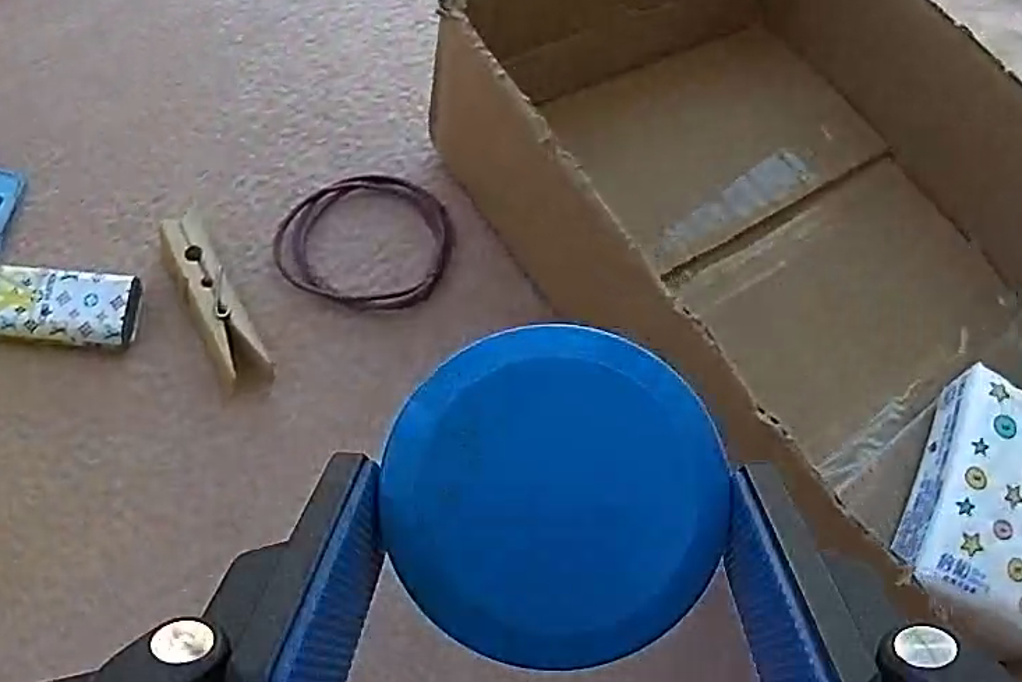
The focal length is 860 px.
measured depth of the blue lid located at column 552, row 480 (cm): 11.1
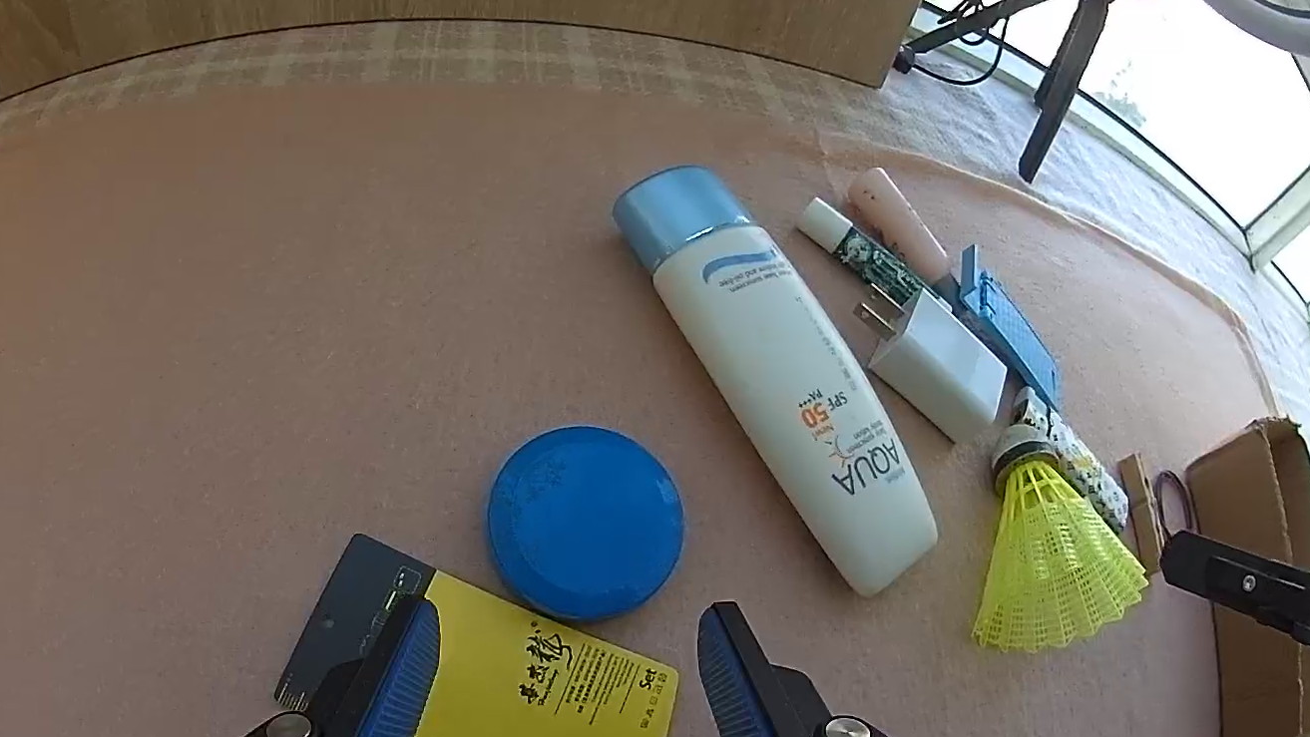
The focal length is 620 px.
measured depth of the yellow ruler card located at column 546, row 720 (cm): 14.1
